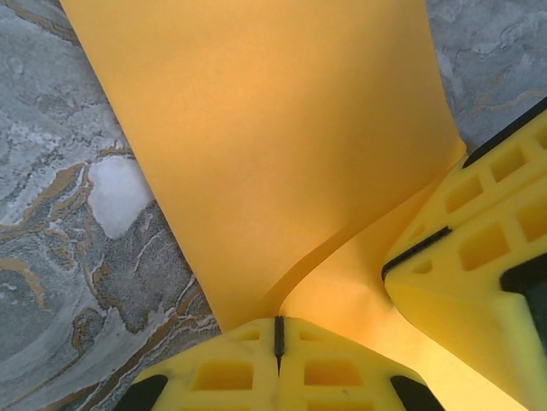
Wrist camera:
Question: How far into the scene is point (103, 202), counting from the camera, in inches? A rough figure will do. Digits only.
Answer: 3

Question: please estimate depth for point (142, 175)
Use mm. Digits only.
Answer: 88

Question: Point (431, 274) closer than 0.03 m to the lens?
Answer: no

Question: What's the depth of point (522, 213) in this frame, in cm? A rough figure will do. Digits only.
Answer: 7

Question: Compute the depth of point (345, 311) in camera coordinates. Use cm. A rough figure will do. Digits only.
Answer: 10

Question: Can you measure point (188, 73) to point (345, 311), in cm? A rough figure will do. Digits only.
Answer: 7

